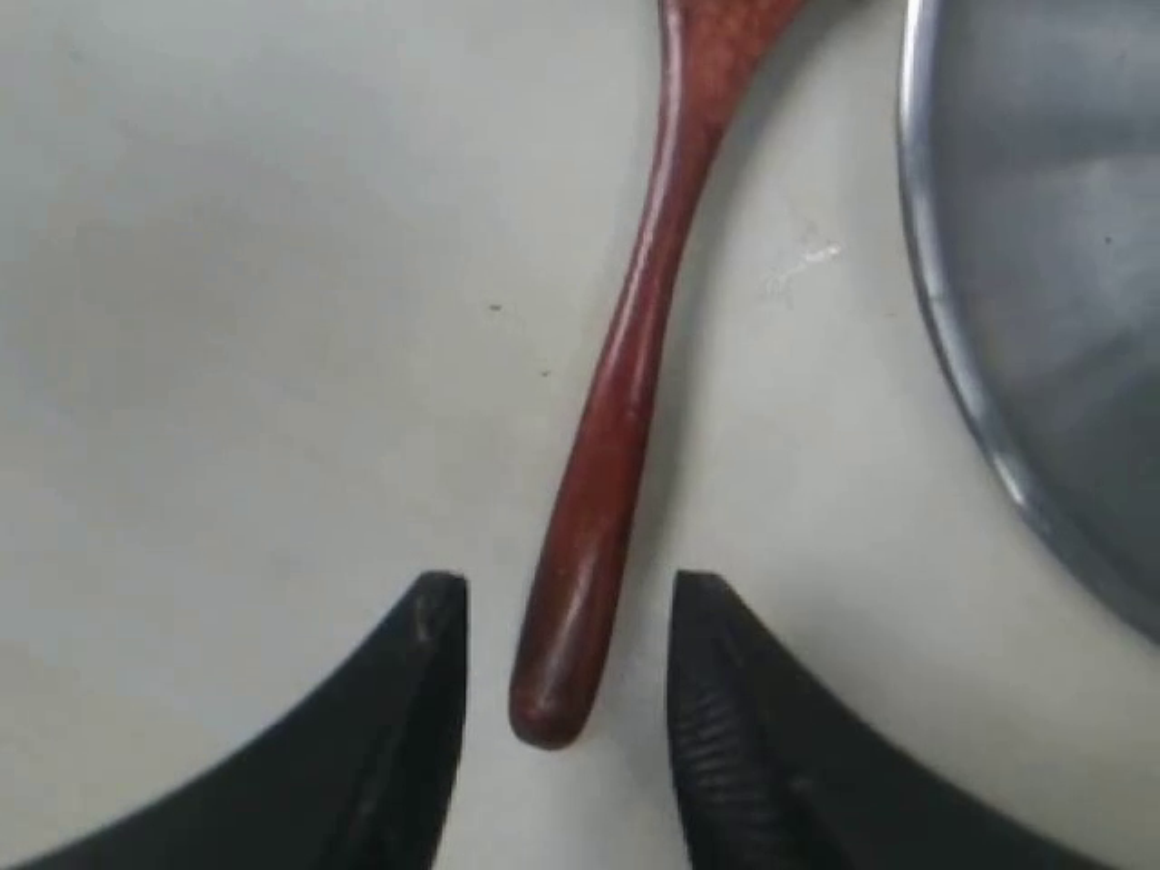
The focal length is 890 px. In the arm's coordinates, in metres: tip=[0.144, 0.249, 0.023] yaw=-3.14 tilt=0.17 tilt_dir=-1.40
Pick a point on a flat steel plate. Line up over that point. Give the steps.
Flat steel plate: pixel (1061, 238)
Going straight down, the gripper lands at: (576, 569)
Offset right in the image: about 0.075 m
Offset up in the image: about 0.054 m
Image right, in the arm's axes = (cos(yaw), sin(yaw)) = (cos(-3.14), sin(-3.14)) = (-1.000, -0.002)
Image up, in the arm's axes = (-sin(yaw), cos(yaw)) = (0.002, -1.000)
Move = offset right * image right + offset up * image up = 0.075 * (-1.000, -0.002) + 0.054 * (0.002, -1.000) = (-0.075, -0.054) m
New position = tip + move = (0.144, 0.249) + (-0.075, -0.054) = (0.069, 0.195) m
Length of the move = sqrt((-0.075)^2 + (-0.054)^2) = 0.092 m
Lined up before moving (within 0.02 m)? 0.092 >= 0.02, so no
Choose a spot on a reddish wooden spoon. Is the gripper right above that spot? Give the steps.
Reddish wooden spoon: pixel (620, 408)
Going straight down, the gripper lands at: (576, 569)
Offset right in the image: about 0.007 m
Offset up in the image: about 0.026 m
Image right, in the arm's axes = (cos(yaw), sin(yaw)) = (cos(-3.14), sin(-3.14)) = (-1.000, -0.002)
Image up, in the arm's axes = (-sin(yaw), cos(yaw)) = (0.002, -1.000)
Move = offset right * image right + offset up * image up = 0.007 * (-1.000, -0.002) + 0.026 * (0.002, -1.000) = (-0.007, -0.026) m
New position = tip + move = (0.144, 0.249) + (-0.007, -0.026) = (0.137, 0.223) m
Length of the move = sqrt((-0.007)^2 + (-0.026)^2) = 0.027 m
Lined up (within 0.02 m)? 0.027 >= 0.02, so no
